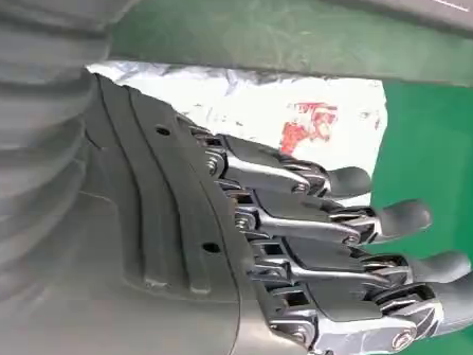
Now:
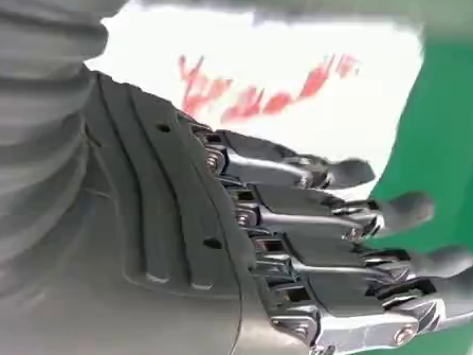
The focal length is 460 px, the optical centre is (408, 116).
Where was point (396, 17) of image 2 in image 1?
[357, 69]
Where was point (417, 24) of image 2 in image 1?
[379, 72]
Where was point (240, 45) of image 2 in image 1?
[217, 104]
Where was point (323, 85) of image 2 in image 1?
[301, 136]
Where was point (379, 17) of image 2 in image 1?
[344, 67]
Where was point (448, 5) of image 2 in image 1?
[405, 53]
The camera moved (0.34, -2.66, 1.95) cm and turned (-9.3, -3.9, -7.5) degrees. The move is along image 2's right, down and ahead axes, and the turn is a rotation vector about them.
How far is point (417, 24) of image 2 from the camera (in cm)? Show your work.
In image 1: (379, 72)
Lens distortion: small
Without the rotation = (379, 72) rotated by (9.3, 3.9, 7.5) degrees = (421, -6)
Disparity in y = -6 - 24 = -30 px
Pixels from centre = -6 - 116 = -122 px
Depth = (focal length × move down - pixels from centre × move ahead) / disparity = (460 × (-2.66) - (-122) × 1.95) / (-30) = (-1223.6 - (-237.9)) / (-30) = -985.7 / (-30) = 32.9 cm
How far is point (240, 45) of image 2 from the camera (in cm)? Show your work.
In image 1: (217, 104)
Lens distortion: small
Without the rotation = (217, 104) rotated by (9.3, 3.9, 7.5) degrees = (257, 7)
Disparity in y = 7 - 45 = -38 px
Pixels from centre = 7 - 116 = -109 px
Depth = (focal length × move down - pixels from centre × move ahead) / disparity = (460 × (-2.66) - (-109) × 1.95) / (-38) = (-1223.6 - (-212.55)) / (-38) = -1011.05 / (-38) = 26.6 cm
